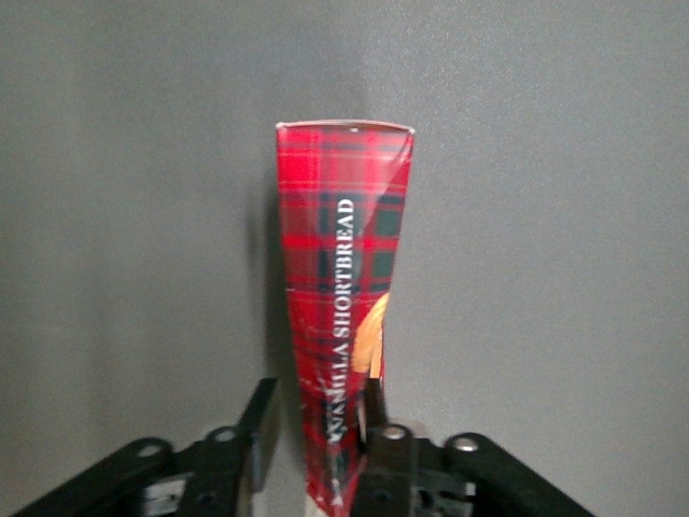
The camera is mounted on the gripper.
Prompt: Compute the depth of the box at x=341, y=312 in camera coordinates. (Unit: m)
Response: 0.122 m.

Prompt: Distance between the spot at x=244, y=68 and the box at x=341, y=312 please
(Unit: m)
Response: 0.151 m.

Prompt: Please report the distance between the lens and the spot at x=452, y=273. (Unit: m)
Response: 0.232 m.

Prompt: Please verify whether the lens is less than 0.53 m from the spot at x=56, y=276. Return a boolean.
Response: True

